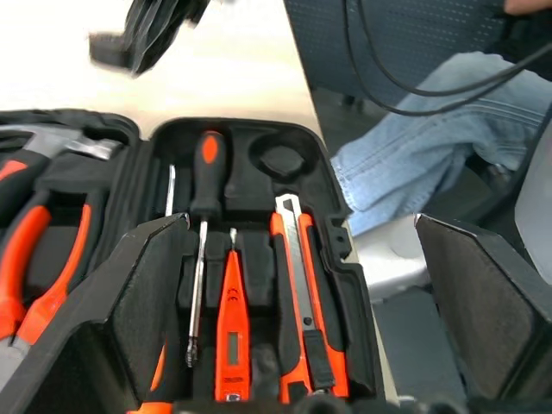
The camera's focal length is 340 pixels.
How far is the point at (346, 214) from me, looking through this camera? Approx. 9.3 in
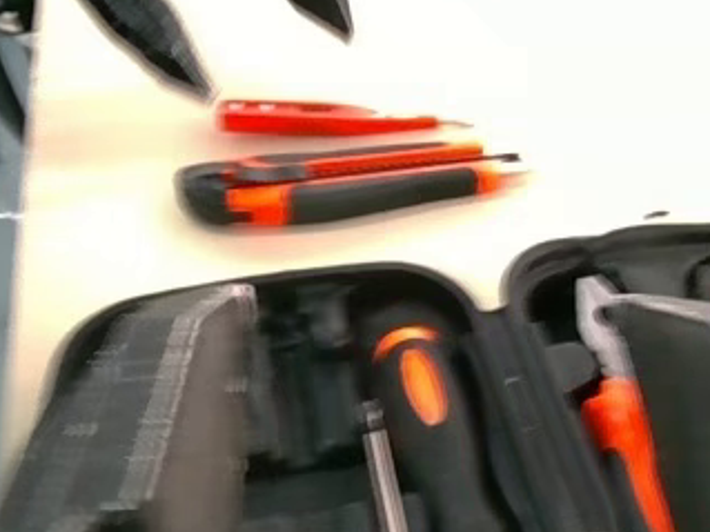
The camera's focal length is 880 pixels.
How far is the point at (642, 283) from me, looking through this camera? Approx. 12.1 in
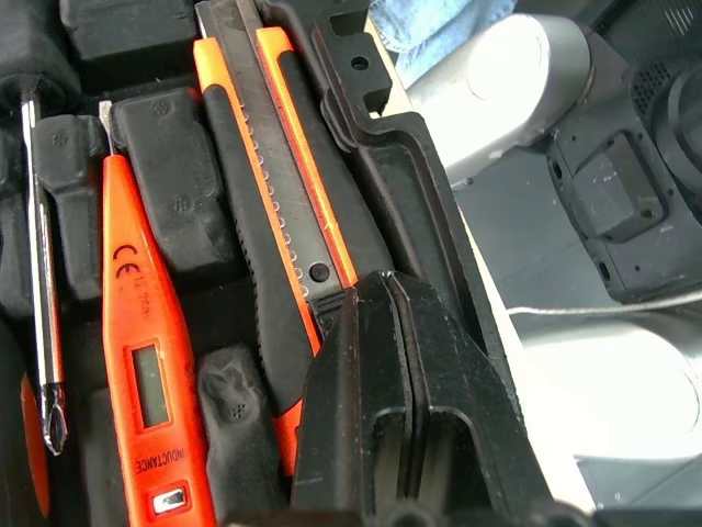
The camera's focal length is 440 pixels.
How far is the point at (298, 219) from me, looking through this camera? Approx. 4.3 in
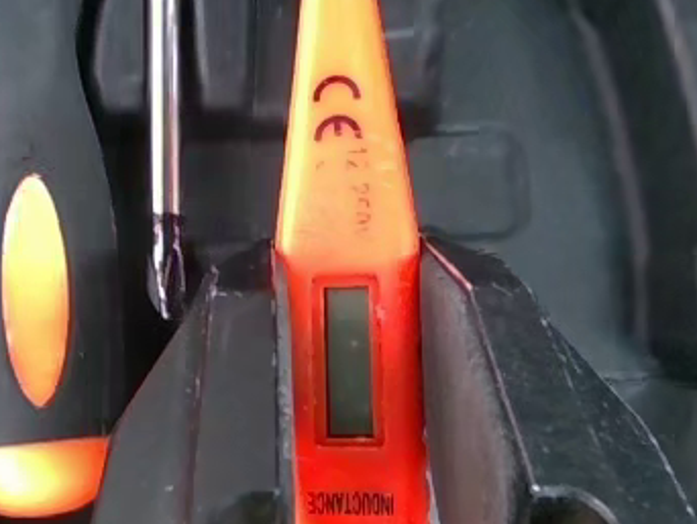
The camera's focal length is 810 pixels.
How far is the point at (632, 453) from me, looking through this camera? Approx. 2.6 in
